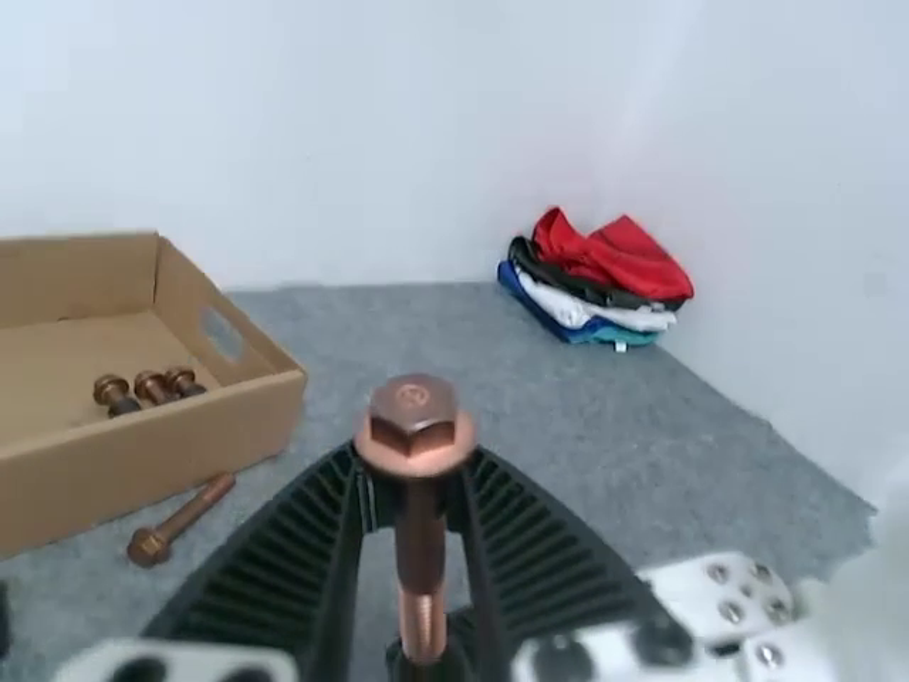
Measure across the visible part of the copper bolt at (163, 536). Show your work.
True size ≈ 6.4 cm
Edges: (130, 559), (225, 495)
Size in pixels = √((225 - 130)² + (559 - 495)²) = 115 px
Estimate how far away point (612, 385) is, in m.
0.65
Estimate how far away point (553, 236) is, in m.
0.74
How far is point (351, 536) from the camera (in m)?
0.11
